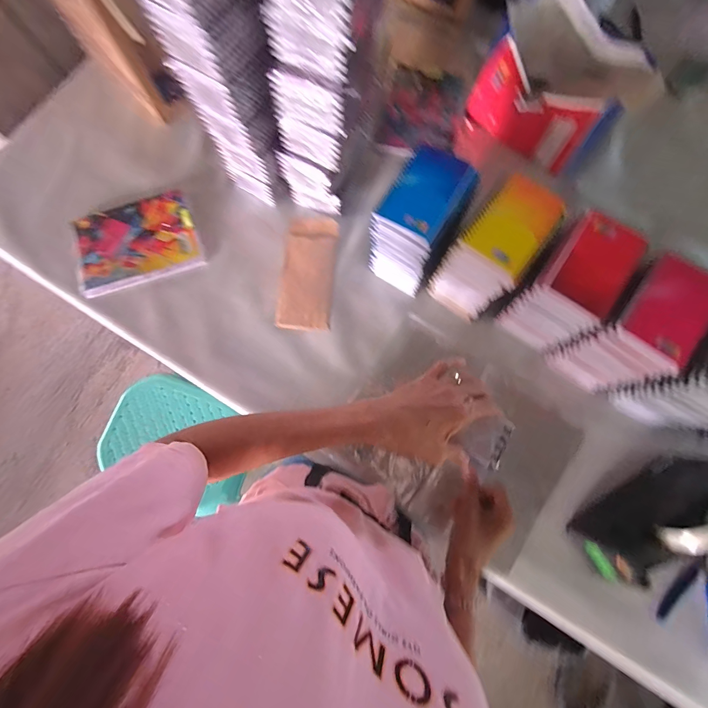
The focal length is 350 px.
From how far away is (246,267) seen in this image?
0.59m

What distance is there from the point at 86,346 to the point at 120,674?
147.7 centimetres

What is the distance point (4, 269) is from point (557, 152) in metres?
1.79

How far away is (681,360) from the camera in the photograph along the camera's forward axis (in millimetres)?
403

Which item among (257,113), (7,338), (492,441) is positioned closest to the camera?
(492,441)

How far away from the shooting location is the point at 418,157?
0.47 metres

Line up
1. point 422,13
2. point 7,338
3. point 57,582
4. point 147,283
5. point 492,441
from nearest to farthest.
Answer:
point 57,582
point 492,441
point 147,283
point 422,13
point 7,338

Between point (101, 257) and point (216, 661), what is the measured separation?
623 mm

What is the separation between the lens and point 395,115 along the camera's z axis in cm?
61.3

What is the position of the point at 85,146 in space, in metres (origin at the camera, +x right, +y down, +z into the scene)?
(-0.473, -0.366, 0.610)

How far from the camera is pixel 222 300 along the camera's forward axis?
22.78 inches

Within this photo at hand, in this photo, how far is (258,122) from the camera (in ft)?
1.53

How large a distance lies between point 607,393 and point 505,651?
0.99 m

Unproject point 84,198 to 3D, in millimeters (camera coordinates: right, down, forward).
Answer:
(-498, -287, 639)

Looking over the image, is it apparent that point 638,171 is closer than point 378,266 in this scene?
No

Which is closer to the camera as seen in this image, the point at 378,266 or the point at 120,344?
the point at 378,266

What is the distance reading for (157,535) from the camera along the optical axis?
0.788ft

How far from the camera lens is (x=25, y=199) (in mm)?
582

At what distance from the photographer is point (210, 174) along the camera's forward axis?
0.63m

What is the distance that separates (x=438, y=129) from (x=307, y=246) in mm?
323

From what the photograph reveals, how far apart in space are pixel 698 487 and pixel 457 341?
1.186 ft

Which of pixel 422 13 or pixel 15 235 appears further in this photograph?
pixel 422 13

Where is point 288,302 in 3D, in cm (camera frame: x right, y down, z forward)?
(-10.8, -8.5, 57.3)
